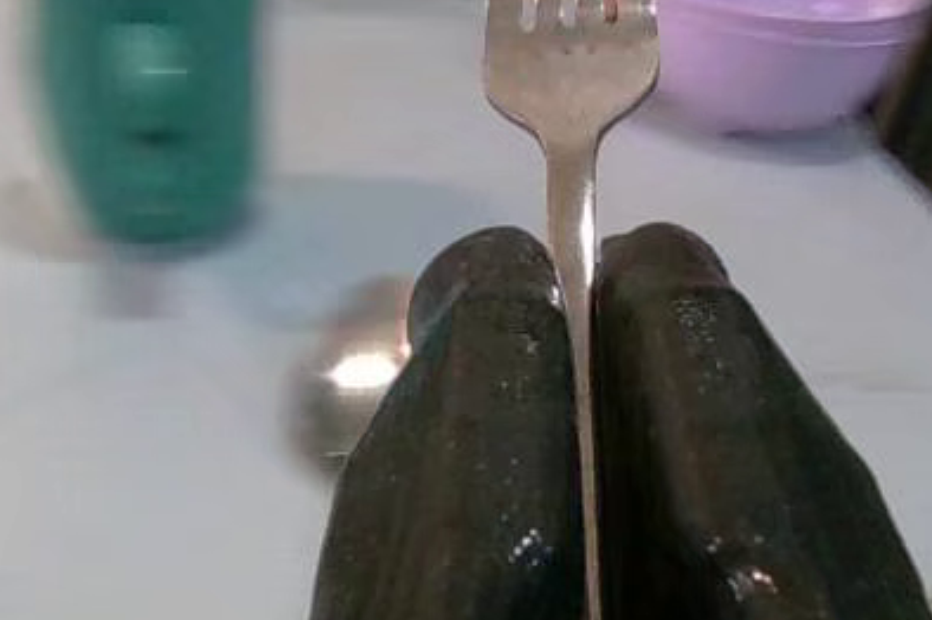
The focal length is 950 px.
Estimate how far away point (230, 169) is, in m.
0.317
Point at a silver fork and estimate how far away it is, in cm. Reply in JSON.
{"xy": [566, 81], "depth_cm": 11.5}
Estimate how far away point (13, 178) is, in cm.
34.3
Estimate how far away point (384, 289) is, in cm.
26.2
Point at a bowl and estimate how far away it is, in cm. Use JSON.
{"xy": [781, 29], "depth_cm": 41.9}
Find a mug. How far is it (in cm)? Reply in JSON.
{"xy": [150, 13], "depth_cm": 26.8}
